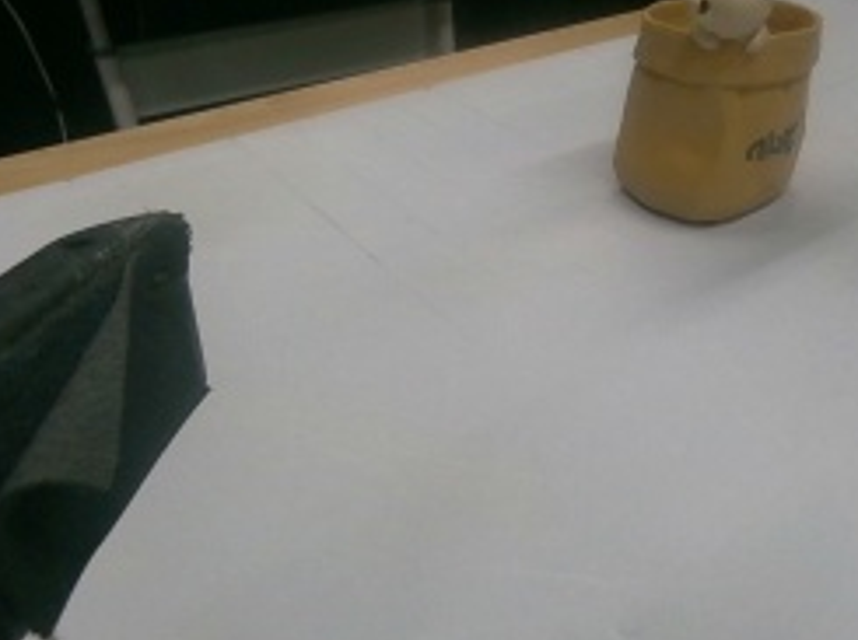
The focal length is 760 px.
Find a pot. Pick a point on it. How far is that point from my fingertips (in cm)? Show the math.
Where the fingertips would meet: at (566, 258), depth ≈ 10.8 cm
Pot: at (719, 117), depth ≈ 29.7 cm
Ahead = object depth - fingertip depth = 29.7 - 10.8 = 18.9 cm
Right of the fingertips ≈ 6.8 cm
Down from the fingertips ≈ -6.4 cm
Straight-line distance = sqrt(ahead^2 + right^2 + down^2) = sqrt(18.9^2 + 6.8^2 + (-6.4)^2) = 21.1 cm
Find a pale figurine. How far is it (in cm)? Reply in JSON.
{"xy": [733, 1], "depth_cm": 26.7}
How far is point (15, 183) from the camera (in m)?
0.39
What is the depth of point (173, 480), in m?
0.21
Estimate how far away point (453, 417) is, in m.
0.23
